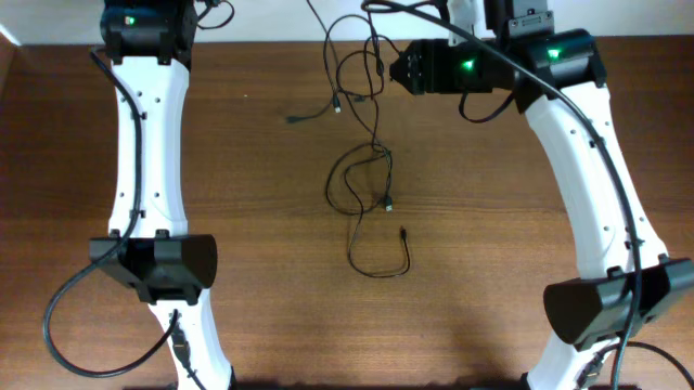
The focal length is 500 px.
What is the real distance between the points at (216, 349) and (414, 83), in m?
0.44
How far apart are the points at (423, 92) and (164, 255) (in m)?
0.37
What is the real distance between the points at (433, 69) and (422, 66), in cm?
2.0
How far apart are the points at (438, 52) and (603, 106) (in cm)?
21.3
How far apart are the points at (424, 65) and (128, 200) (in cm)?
38.2
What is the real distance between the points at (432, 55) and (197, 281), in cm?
38.0
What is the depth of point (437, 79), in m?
0.61
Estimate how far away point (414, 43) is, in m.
0.62
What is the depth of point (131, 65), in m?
0.48
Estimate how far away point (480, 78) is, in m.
0.59
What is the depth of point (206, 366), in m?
0.64
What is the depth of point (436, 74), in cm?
61.2
